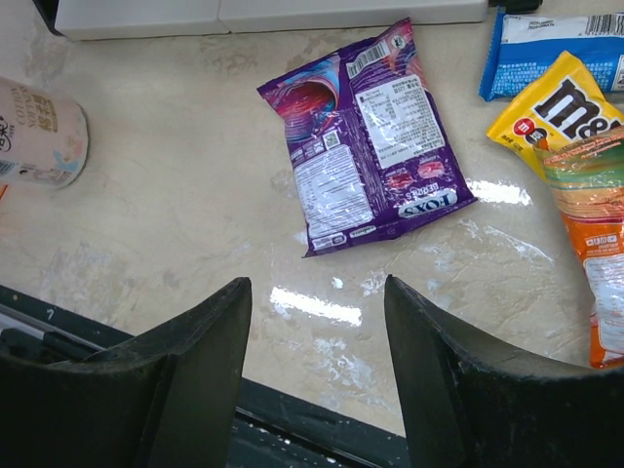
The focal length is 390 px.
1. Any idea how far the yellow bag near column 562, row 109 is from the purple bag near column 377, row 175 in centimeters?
12.6 centimetres.
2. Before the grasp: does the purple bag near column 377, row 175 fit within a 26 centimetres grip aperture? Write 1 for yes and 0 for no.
1
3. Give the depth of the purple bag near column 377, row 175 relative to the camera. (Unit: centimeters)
28.9 centimetres.
